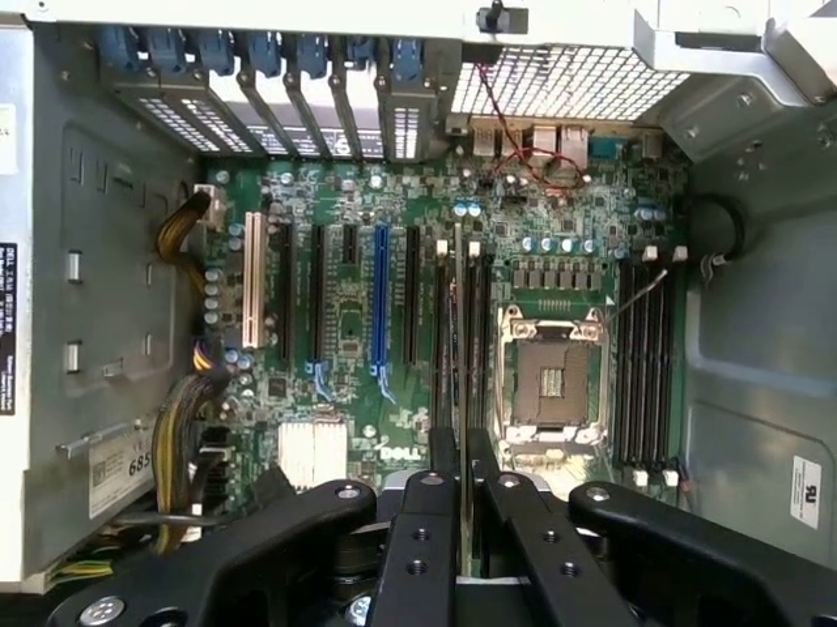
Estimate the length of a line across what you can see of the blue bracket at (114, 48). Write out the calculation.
Physical size ≈ 1.6 cm
Edge pixels: (100, 51), (137, 45)
Apparent size = √((137 − 100)² + (51 − 45)²) = 37 px
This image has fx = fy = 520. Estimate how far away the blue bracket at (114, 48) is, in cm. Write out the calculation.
Distance = focal length × physical size ÷ apparent size = 520 × 1.6 ÷ 37 = 22.5 cm
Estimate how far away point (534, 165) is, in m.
0.337
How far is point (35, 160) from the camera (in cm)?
19.0
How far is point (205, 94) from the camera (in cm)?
23.5
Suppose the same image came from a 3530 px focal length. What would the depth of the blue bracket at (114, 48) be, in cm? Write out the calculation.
Distance = focal length × physical size ÷ apparent size = 3530 × 1.6 ÷ 37 = 152.6 cm
